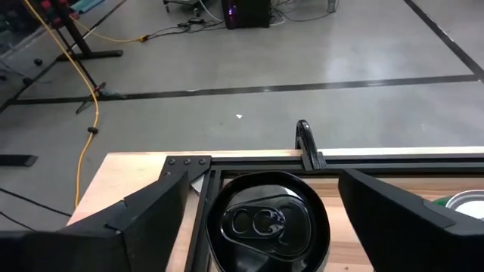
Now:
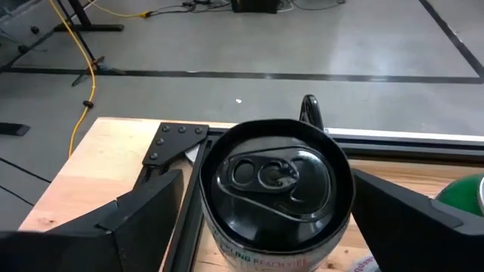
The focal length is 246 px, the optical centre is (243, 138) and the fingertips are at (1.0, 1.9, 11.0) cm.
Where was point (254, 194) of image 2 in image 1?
[251, 240]
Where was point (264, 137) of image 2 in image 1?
[257, 186]
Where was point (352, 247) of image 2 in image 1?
[352, 264]
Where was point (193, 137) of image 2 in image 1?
[197, 168]
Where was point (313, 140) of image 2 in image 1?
[296, 186]
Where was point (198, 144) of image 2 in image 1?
[203, 174]
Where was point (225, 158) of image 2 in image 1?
[226, 207]
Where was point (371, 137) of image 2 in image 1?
[364, 156]
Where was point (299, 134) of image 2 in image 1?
[285, 182]
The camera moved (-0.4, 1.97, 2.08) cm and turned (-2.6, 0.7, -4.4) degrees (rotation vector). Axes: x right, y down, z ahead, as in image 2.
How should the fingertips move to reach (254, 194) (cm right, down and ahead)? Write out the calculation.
Same point in image 1: (251, 240)
Lens distortion: small
Corrected for the turn = (251, 240) rotated by (2.6, -0.7, 4.4) degrees = (241, 227)
Shift in y = 227 - 194 = 33 px
Pixels from centre = 227 - 138 = 89 px
Depth = (focal length × move down - pixels from centre × move ahead) / shift = (246 × 1.97 - 89 × 2.08) / 33 = (484.62 - 185.12) / 33 = 299.5 / 33 = 9.1 cm
Right of the camera = (x - centre x) × depth / focal length = (254 - 243) × 9.1 / 246 = 0.4 cm
Down from the camera = (y - centre y) × depth / focal length = (194 - 138) × 9.1 / 246 = 2.1 cm
Offset = (right, down, depth) - fingertips = (0.4, 2.1, 9.1) - (1.0, 1.9, 11.0) = (-0.6, 0.2, -1.9) cm
Between the fingers? yes
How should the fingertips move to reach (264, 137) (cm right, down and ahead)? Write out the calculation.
Same point in image 1: (257, 186)
Lens distortion: small
Corrected for the turn = (257, 186) rotated by (2.6, -0.7, 4.4) degrees = (251, 175)
Shift in y = 175 - 137 = 38 px
Pixels from centre = 175 - 138 = 37 px
Depth = (focal length × move down - pixels from centre × move ahead) / shift = (246 × 1.97 - 37 × 2.08) / 38 = (484.62 - 76.96) / 38 = 407.66 / 38 = 10.7 cm
Right of the camera = (x - centre x) × depth / focal length = (264 - 243) × 10.7 / 246 = 0.9 cm
Down from the camera = (y - centre y) × depth / focal length = (137 - 138) × 10.7 / 246 = 0.0 cm
Offset = (right, down, depth) - fingertips = (0.9, 0.0, 10.7) - (1.0, 1.9, 11.0) = (-0.1, -1.9, -0.3) cm
Between the fingers? no
